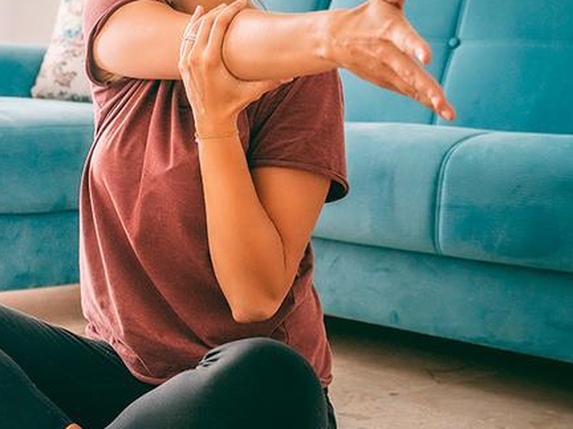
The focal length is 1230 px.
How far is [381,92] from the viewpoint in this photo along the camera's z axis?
3.10 meters

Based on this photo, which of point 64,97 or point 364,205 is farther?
point 64,97

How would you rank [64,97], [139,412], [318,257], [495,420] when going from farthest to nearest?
[64,97] → [318,257] → [495,420] → [139,412]

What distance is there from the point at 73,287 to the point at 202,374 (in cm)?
208

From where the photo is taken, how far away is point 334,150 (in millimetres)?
1332

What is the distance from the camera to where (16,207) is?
2650 millimetres

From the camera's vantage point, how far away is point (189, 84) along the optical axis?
1.14m

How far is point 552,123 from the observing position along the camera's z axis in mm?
2796

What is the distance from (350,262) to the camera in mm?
2528

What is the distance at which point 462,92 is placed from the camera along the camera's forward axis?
296 cm

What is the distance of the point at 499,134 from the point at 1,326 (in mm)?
1222

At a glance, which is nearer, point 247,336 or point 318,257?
point 247,336

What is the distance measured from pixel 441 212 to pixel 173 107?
1050 mm

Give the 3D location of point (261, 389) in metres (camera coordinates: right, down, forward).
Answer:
(-0.03, 0.18, 1.24)

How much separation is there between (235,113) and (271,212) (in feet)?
0.60

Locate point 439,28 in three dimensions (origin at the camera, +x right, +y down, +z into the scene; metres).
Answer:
(0.37, -0.46, 3.08)

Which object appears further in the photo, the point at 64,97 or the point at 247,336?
the point at 64,97

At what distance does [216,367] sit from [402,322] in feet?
4.04

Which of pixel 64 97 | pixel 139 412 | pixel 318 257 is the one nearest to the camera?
pixel 139 412

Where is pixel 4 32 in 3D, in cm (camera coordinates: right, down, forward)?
(-112, -73, 480)

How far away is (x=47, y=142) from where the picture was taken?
107 inches

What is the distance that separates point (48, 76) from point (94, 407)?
2104 millimetres

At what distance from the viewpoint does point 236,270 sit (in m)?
1.28
